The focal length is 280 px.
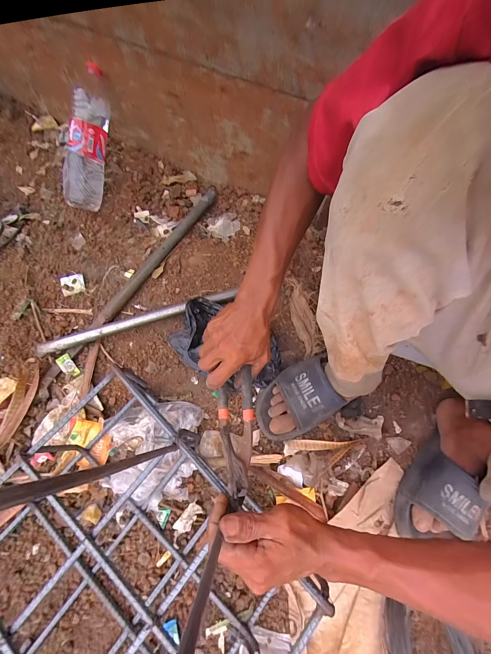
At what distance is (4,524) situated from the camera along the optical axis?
456 mm

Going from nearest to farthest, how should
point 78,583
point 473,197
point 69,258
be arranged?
point 473,197 → point 78,583 → point 69,258

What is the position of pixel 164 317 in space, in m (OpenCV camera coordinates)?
(-0.172, -0.019, 0.593)

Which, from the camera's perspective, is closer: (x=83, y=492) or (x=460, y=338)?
(x=460, y=338)

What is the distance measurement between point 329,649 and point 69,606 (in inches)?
15.11

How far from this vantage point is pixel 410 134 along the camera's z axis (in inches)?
5.99

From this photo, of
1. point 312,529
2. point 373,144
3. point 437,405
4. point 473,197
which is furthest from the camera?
point 437,405

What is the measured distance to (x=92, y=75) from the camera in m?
0.697

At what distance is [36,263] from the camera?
69.8 cm

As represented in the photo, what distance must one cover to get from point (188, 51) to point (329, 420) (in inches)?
31.09

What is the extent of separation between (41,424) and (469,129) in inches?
25.93

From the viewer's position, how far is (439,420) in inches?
20.34

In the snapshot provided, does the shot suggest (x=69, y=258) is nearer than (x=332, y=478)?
No

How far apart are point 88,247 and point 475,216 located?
0.776 m

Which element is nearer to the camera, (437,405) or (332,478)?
(332,478)

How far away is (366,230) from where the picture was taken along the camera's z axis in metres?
0.180

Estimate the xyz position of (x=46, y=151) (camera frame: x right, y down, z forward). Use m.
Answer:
(-0.593, -0.524, 0.832)

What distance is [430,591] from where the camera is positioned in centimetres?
24.5

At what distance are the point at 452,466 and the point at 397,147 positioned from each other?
0.513 meters

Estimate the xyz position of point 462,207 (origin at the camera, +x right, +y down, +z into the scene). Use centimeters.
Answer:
(11.6, -6.4, 14.8)

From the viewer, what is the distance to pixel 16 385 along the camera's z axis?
52.4 cm

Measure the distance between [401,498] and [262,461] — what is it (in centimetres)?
24.2

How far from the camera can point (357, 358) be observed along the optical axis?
0.341 m
